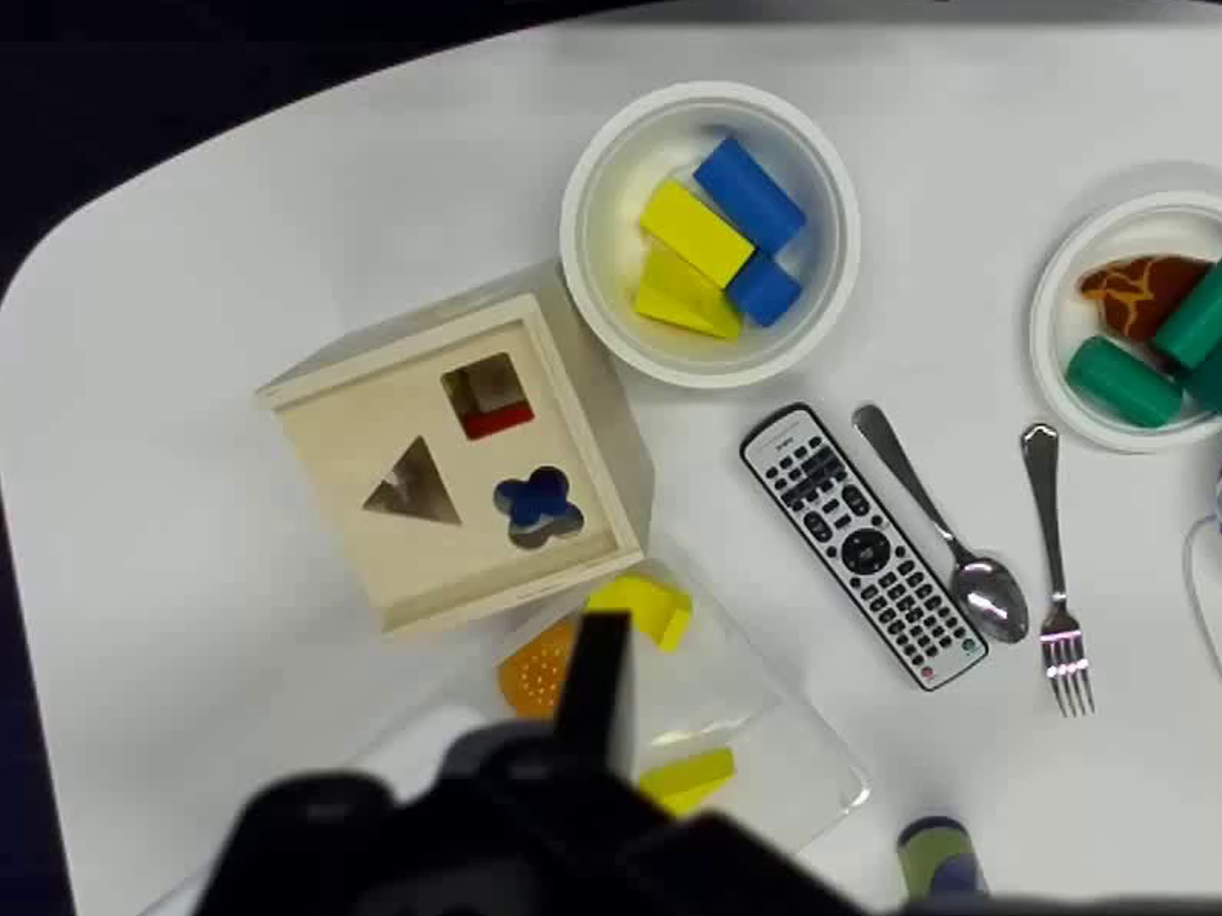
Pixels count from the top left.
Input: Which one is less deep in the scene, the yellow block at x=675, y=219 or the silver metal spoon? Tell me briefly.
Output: The yellow block sits closer.
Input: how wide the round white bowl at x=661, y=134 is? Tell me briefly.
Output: Roughly 157 millimeters.
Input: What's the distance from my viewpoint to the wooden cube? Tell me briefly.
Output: That's 533 millimeters.
